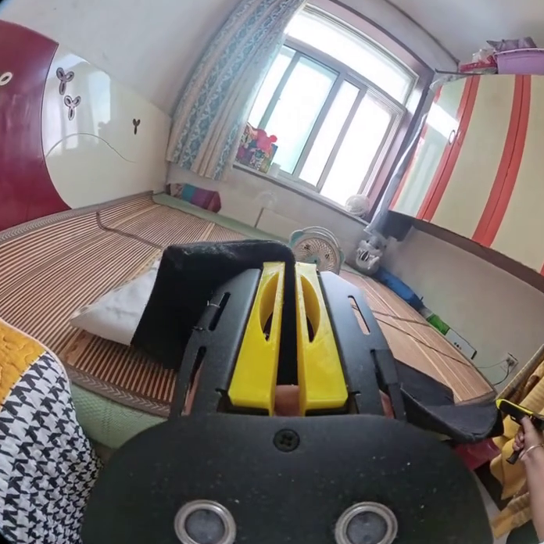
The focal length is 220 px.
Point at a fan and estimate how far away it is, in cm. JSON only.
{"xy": [317, 246], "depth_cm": 117.0}
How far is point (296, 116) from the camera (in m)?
2.025
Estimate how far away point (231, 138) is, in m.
1.735
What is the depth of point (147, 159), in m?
1.279
